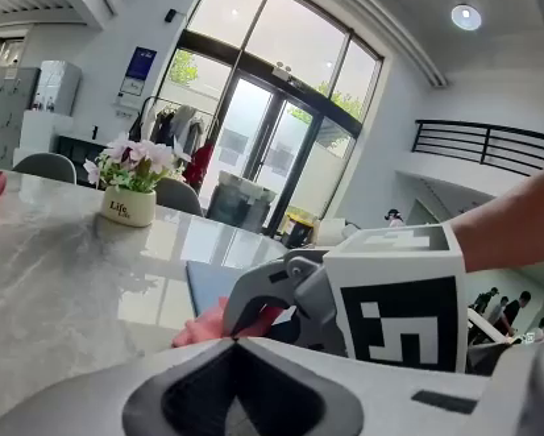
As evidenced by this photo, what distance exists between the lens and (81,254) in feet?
0.68

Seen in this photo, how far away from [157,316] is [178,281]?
0.277 feet

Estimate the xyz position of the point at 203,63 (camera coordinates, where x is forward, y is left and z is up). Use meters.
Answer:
(2.639, 0.952, 2.468)

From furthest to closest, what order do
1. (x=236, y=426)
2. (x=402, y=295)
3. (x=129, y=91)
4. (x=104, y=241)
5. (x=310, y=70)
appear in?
(x=310, y=70) > (x=129, y=91) > (x=104, y=241) > (x=236, y=426) > (x=402, y=295)

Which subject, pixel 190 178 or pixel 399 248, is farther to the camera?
pixel 190 178

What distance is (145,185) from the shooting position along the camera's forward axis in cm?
37.3

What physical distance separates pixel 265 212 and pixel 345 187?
2.00 m

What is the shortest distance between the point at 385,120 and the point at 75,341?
488.6 centimetres

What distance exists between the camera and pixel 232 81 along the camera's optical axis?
2.86 metres

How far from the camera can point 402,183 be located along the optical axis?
4312 mm

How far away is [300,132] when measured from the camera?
11.588ft

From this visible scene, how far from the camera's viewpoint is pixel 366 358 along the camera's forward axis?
9.0 centimetres

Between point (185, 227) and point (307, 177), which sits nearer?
point (185, 227)

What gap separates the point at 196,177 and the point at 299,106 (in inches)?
87.71

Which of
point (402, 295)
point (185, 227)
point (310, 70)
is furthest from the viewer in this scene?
point (310, 70)

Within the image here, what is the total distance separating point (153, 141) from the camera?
7.264ft

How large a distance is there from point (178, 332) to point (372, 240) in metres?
0.21

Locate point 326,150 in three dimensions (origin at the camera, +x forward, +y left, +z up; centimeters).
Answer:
(380.0, -104.4, 127.9)

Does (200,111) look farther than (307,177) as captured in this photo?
No

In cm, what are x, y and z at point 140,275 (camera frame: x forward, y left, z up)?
(23.6, 18.7, -8.2)

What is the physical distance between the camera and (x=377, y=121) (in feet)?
12.12

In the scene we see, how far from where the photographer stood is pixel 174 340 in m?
0.16

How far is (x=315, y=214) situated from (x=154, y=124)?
3.19 metres
